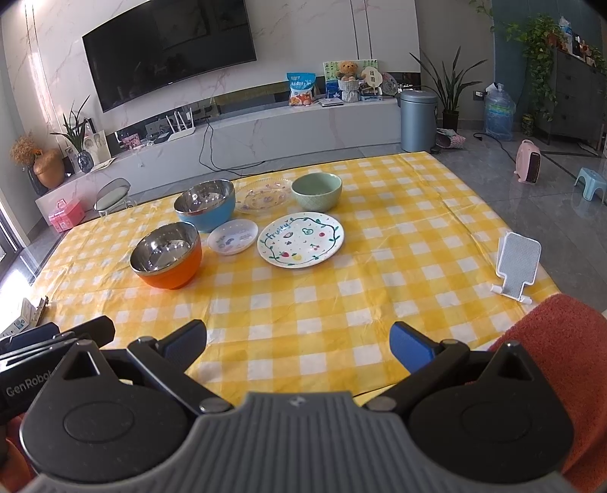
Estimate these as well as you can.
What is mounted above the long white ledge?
A large black TV
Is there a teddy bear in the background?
Yes, a small brown teddy bear sits on the ledge at the back.
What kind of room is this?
It looks like a living room with a marble-patterned wall and a grey tiled floor.
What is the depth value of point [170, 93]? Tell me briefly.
Point [170, 93] lies at roughly 1.68 m from the camera.
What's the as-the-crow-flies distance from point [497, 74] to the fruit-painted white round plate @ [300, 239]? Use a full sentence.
Measured point to point, point [497, 74] and the fruit-painted white round plate @ [300, 239] are 2.56 m apart.
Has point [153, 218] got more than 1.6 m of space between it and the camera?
no
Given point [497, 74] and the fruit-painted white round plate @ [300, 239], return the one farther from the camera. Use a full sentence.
Between point [497, 74] and the fruit-painted white round plate @ [300, 239], the more distant from the lens is point [497, 74].
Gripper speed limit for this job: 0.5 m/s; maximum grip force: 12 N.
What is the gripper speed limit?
The gripper speed limit is 0.5 m/s.
